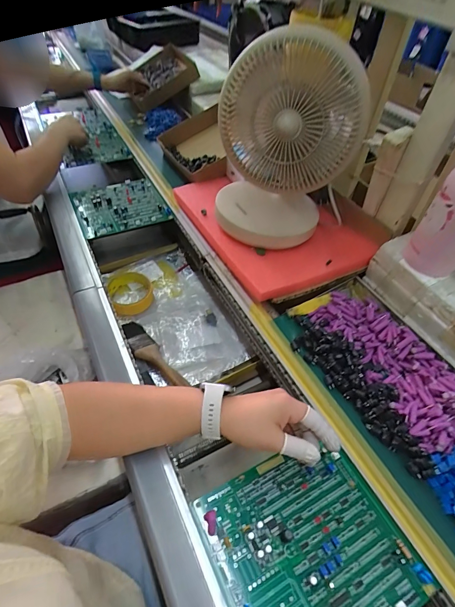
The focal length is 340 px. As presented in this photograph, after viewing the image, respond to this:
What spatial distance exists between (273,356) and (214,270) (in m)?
0.194

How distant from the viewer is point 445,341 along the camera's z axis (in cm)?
50.6

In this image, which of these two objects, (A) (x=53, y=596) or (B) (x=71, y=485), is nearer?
(A) (x=53, y=596)

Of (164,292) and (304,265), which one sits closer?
(304,265)

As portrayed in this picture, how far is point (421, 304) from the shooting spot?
52.8 centimetres

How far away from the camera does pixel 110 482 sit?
0.573 metres

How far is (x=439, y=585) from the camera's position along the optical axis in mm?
325

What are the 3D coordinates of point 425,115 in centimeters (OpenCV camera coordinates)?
(28.3, -26.8, 47.7)

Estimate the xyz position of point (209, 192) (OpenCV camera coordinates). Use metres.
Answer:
(-0.036, -0.218, 0.661)

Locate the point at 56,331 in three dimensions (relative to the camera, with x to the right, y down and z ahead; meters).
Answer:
(-0.381, 0.061, 0.745)

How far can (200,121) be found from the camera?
80.6 cm

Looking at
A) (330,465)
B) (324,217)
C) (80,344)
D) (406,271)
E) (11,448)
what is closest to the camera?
(11,448)

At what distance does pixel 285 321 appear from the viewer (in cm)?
51.9

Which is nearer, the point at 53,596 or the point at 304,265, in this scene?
the point at 53,596

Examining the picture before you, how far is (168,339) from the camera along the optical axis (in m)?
0.593

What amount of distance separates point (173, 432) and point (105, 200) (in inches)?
20.20

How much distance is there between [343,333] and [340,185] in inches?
18.21

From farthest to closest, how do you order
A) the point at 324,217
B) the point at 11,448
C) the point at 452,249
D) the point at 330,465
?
1. the point at 324,217
2. the point at 452,249
3. the point at 330,465
4. the point at 11,448

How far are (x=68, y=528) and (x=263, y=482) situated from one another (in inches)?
12.39

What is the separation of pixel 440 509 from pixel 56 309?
79.2 centimetres

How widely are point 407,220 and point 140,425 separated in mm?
529

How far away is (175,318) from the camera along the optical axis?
624mm

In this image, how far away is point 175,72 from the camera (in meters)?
0.987
